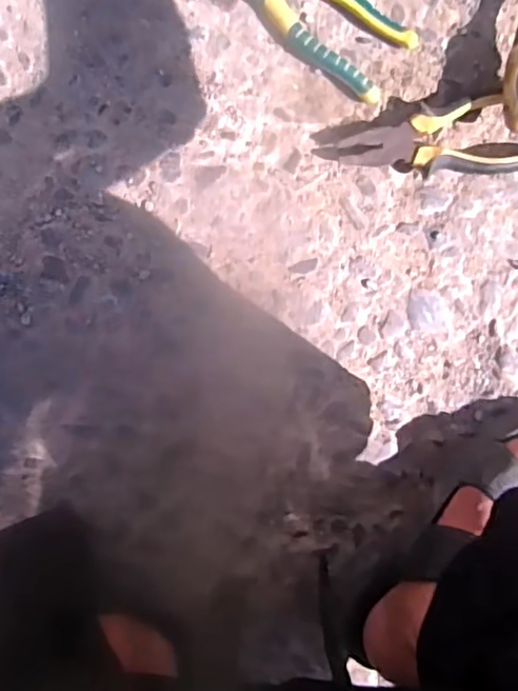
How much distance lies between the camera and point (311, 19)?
48.8cm

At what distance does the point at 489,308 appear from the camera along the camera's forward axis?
1.820 feet

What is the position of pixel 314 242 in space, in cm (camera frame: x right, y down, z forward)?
(4.9, -9.3, 53.3)

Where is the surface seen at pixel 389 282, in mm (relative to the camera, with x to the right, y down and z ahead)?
(117, -58, 545)

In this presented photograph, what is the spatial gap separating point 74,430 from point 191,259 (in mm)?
202

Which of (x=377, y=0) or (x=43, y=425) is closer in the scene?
(x=377, y=0)

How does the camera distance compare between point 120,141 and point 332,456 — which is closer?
point 120,141

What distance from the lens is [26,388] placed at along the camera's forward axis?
56.6cm

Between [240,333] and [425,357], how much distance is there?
0.570 feet

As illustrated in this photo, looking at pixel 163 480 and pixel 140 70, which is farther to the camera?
pixel 163 480

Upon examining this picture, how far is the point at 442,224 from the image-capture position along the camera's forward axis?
0.533 metres

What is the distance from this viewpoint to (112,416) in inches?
22.74

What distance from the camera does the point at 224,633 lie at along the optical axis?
0.620 metres

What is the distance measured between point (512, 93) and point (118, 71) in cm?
32.7

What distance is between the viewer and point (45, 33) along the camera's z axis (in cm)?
49.0

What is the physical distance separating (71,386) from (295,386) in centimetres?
21.4

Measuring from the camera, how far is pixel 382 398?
0.579 m

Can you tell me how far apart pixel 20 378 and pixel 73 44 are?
312 millimetres

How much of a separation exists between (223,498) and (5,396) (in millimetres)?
233

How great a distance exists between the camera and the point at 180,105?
50.6 centimetres

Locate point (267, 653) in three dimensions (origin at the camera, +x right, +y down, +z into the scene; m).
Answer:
(0.007, 0.309, 0.636)
